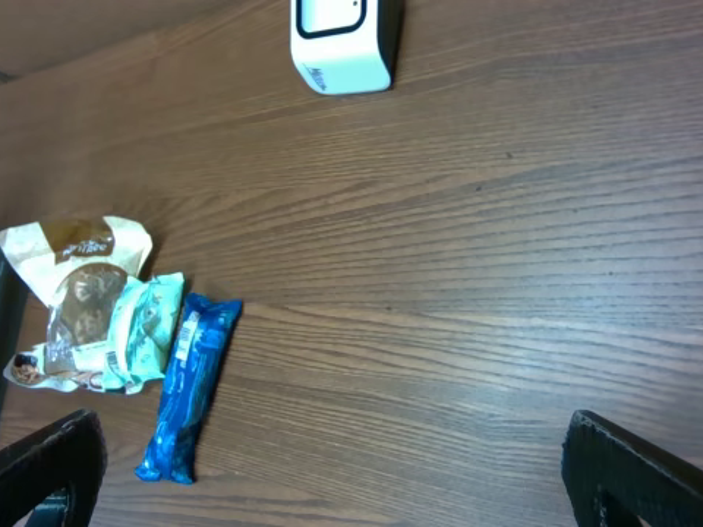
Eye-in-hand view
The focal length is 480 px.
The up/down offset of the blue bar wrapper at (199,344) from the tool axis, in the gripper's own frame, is 193 mm down.
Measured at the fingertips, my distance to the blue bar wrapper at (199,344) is 389 mm.
